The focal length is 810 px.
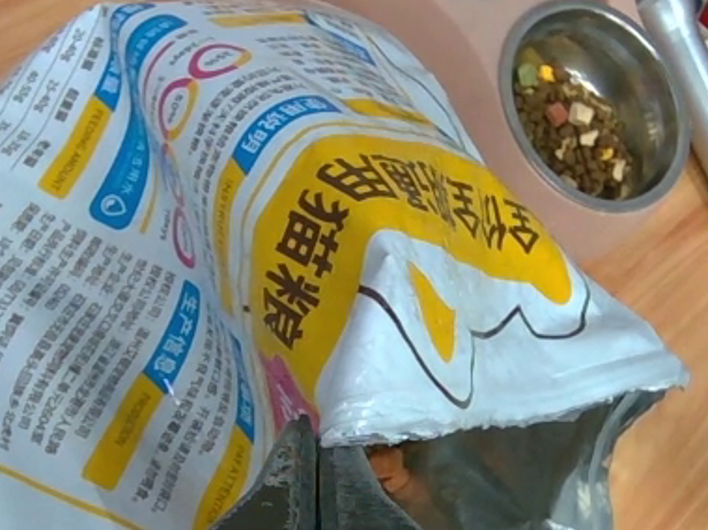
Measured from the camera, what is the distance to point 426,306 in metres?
0.163

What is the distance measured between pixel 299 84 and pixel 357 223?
6.0cm

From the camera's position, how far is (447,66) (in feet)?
1.587

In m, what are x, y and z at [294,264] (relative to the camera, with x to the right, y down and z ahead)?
(-0.013, 0.000, 0.172)

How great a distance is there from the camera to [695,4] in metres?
0.562

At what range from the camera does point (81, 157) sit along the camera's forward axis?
24.1cm

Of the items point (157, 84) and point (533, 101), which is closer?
point (157, 84)

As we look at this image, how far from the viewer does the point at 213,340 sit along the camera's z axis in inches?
8.26

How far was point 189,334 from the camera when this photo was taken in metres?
0.215

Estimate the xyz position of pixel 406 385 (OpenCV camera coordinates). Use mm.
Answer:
(10, 22, 149)

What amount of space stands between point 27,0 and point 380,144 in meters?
0.314

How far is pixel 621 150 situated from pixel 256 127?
1.257 feet

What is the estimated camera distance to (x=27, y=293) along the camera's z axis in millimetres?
228

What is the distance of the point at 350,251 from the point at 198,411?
7.1 cm

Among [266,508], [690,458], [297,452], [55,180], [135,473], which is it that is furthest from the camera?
[690,458]

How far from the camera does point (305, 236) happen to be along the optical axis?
0.173 m

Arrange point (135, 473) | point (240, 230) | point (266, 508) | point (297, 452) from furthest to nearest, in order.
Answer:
point (135, 473) → point (240, 230) → point (297, 452) → point (266, 508)

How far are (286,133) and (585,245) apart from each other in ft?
1.110

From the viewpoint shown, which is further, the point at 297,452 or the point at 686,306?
the point at 686,306

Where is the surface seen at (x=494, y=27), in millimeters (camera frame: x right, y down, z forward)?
(79, -135, 478)

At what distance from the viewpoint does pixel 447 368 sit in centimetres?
16.2

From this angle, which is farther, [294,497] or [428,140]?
[428,140]
